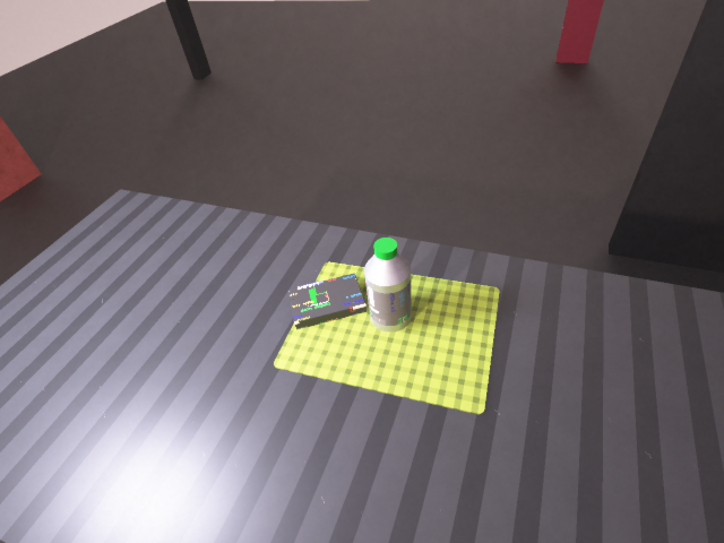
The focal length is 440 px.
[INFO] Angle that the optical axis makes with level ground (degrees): 45
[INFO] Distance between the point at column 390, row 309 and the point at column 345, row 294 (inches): 3.9
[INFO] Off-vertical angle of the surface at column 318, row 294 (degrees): 90
